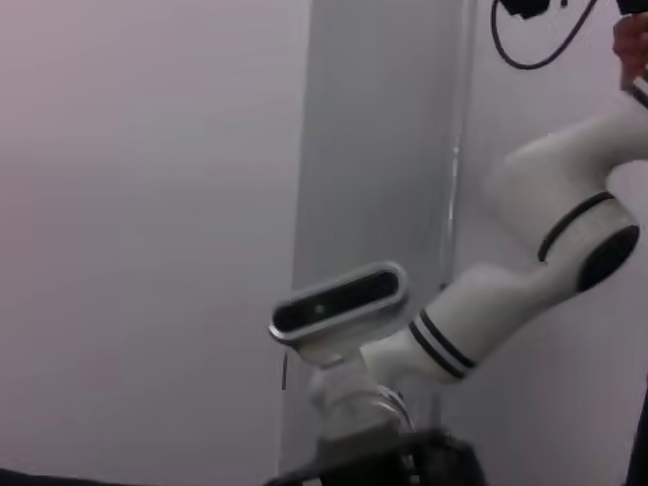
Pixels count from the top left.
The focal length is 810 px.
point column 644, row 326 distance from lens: 60 inches.
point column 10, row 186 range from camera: 34 inches.
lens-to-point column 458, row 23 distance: 58 inches.
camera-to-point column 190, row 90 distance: 34 inches.
